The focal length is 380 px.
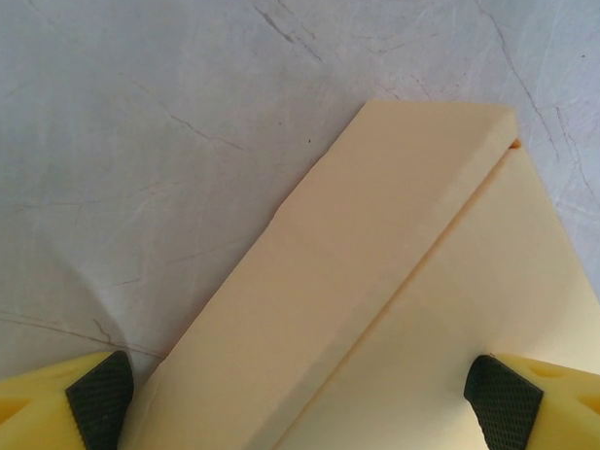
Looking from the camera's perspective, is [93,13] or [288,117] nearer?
[93,13]

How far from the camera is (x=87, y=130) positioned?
71 millimetres

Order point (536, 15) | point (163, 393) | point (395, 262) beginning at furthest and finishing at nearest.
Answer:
point (536, 15) > point (163, 393) > point (395, 262)

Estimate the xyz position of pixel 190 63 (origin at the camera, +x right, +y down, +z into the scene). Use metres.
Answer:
(-0.022, -0.032, 0.075)

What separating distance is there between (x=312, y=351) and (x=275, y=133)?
4.9 centimetres

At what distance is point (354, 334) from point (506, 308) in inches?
1.76

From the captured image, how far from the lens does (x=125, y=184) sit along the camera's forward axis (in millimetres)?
78

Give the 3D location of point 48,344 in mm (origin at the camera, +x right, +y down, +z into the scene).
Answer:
(-56, 26, 83)

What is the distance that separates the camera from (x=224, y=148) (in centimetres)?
8.4

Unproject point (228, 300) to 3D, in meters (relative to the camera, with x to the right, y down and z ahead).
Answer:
(-0.017, 0.017, 0.088)

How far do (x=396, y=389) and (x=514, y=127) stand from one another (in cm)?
5.6

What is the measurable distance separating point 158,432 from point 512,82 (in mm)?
132

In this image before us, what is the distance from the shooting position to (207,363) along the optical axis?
0.081 metres

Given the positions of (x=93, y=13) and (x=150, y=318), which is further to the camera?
(x=150, y=318)

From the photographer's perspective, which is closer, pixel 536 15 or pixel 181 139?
pixel 181 139

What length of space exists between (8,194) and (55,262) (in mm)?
16

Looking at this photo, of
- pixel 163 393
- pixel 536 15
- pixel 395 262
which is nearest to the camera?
pixel 395 262

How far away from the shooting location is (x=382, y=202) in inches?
2.81

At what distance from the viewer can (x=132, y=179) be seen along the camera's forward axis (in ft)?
0.256

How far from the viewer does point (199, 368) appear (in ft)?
0.267

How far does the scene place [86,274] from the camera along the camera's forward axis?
81mm

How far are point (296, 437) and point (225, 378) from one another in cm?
1.7

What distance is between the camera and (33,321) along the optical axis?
0.261ft
